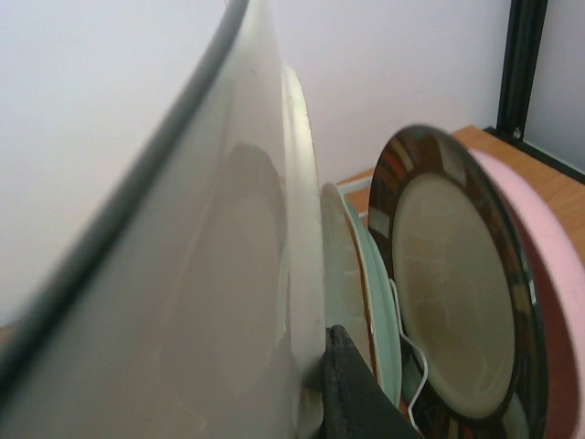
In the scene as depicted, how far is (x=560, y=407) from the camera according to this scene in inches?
6.10

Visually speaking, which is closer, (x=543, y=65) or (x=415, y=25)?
(x=415, y=25)

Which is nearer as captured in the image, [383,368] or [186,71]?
[383,368]

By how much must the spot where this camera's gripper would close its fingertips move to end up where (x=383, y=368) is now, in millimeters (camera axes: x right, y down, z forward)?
(42, 39, 74)

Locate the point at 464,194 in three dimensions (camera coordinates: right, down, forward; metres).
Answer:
(0.095, -0.013, 0.195)

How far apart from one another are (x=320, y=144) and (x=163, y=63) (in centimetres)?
23.6

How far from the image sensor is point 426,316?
0.931ft

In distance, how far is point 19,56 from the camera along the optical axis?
0.303 metres

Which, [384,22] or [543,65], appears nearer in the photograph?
[384,22]

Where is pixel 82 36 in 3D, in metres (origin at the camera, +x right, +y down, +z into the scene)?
(-0.182, -0.158, 0.307)

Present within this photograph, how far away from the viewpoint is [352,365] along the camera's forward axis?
6.9cm

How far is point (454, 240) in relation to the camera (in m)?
0.226

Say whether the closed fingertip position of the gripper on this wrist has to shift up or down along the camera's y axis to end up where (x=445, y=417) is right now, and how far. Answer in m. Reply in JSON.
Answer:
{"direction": "down", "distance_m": 0.105}

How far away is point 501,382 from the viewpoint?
185 mm

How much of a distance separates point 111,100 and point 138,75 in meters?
0.035

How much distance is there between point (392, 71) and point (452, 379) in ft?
1.246

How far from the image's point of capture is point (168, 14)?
32.1 cm

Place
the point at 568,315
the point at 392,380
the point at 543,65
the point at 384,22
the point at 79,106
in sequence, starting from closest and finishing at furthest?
the point at 568,315 < the point at 392,380 < the point at 79,106 < the point at 384,22 < the point at 543,65

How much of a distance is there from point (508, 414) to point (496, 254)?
82 mm

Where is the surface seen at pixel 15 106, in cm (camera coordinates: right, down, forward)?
(-25.0, -10.1, 32.1)

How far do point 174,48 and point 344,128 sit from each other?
0.250 metres

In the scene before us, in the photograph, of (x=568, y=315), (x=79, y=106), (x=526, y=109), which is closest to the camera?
(x=568, y=315)

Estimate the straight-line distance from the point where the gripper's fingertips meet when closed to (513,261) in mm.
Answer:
114

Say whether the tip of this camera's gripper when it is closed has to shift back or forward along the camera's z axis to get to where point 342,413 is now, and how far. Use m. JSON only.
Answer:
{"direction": "back", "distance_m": 0.041}

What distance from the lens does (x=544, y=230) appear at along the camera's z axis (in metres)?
0.162

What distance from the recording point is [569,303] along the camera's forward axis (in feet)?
0.496

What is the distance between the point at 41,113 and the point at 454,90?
0.511 m
